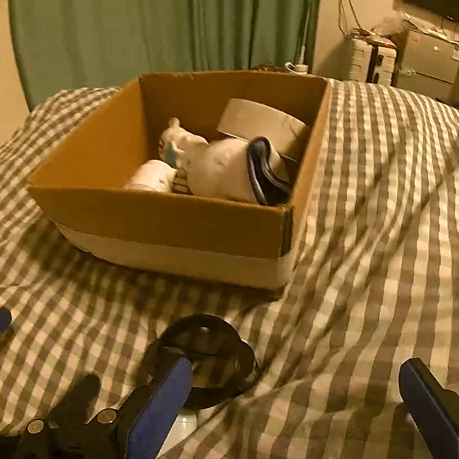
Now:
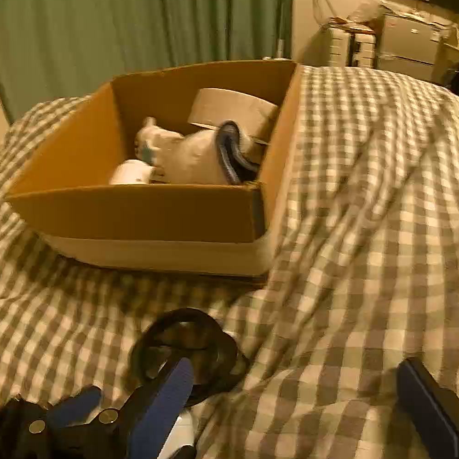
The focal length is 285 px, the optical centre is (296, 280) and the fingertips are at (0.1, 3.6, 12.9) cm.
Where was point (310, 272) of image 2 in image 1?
[326, 290]
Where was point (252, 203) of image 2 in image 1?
[282, 224]
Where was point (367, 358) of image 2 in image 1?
[376, 370]
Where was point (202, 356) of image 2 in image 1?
[213, 361]
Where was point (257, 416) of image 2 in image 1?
[269, 419]
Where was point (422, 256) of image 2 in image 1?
[433, 284]
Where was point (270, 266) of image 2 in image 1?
[287, 281]
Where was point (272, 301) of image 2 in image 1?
[286, 313]
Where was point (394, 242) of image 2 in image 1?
[410, 270]
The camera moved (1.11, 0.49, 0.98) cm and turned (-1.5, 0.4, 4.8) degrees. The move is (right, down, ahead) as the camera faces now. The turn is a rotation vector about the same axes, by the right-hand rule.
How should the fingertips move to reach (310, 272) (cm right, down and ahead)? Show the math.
In image 1: (326, 290)
Lens distortion: small
Corrected for the turn = (326, 290) rotated by (1.5, -0.4, -4.8) degrees = (324, 280)
Disparity in x = 324 − 310 = 14 px
Pixels from centre = 324 − 296 = 28 px
Depth = (focal length × move right − pixels from centre × move ahead) / disparity = (285 × 1.11 − 28 × 0.98) / 14 = (316.35 − 27.44) / 14 = 288.91 / 14 = 20.6 cm
Right of the camera = (x − centre x) × depth / focal length = (310 − 296) × 20.6 / 285 = 1.0 cm
Down from the camera = (y − centre y) × depth / focal length = (272 − 280) × 20.6 / 285 = -0.6 cm
From the fingertips = (right, down, depth) − fingertips = (1.0, -0.6, 20.6) − (0.1, 3.6, 12.9) = (0.9, -4.2, 7.7) cm
If I closed now, would that point be between the fingertips? no
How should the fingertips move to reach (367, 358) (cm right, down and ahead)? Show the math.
In image 1: (376, 370)
Lens distortion: too large to triangulate
Depth ≈ 12.1 cm
Right of the camera ≈ 3.2 cm
Down from the camera ≈ 3.5 cm
From the fingertips = (right, down, depth) − fingertips = (3.2, 3.5, 12.1) − (0.1, 3.6, 12.9) = (3.1, -0.1, -0.8) cm
If I closed now, would that point be between the fingertips? maybe
